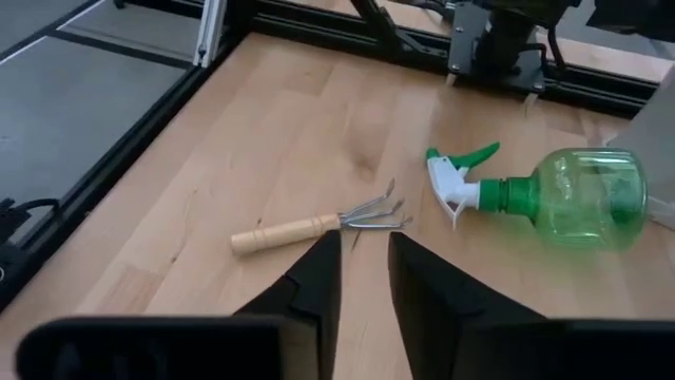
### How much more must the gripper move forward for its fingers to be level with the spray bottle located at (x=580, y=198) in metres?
~0.160m

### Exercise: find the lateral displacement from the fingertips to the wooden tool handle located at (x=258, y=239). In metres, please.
0.073m left

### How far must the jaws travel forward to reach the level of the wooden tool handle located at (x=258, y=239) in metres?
~0.152m

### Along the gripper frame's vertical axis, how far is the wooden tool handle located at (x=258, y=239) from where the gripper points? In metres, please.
0.081m down

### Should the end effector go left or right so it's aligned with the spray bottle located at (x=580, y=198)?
Right

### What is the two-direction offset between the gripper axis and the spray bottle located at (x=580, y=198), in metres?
0.188m right, 0.049m down

